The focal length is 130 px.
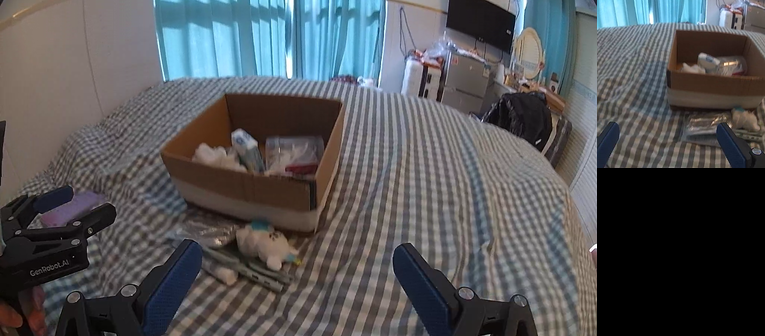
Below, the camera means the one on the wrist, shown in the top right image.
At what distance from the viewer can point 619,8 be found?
1.064 metres

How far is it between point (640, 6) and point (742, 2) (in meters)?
1.466

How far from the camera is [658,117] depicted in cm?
27.3

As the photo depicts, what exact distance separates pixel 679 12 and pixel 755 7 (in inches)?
50.81

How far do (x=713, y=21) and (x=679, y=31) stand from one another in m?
2.008

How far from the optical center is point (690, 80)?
0.225 m

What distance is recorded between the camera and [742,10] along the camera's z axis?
1.620 meters

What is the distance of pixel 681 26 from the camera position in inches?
23.99

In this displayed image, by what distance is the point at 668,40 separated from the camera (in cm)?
50.9

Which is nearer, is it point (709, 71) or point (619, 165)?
point (619, 165)

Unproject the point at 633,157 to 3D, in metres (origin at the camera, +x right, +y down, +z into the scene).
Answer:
(-0.078, 0.126, 0.193)

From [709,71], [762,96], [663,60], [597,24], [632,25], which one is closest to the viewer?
[762,96]

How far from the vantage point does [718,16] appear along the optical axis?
6.500ft

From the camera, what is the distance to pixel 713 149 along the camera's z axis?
215 mm

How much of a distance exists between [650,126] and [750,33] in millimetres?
628

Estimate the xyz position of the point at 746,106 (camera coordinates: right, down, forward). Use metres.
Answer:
(0.146, 0.049, 0.270)

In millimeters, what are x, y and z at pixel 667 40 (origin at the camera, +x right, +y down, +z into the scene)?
(-51, -173, 512)

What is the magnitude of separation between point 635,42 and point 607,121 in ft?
1.231

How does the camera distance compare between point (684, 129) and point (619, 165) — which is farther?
point (684, 129)

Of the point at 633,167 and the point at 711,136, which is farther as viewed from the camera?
the point at 711,136

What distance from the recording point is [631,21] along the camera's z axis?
1321 millimetres

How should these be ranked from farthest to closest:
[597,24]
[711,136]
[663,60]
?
[597,24] > [663,60] > [711,136]

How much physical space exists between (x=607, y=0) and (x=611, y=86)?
0.992 metres
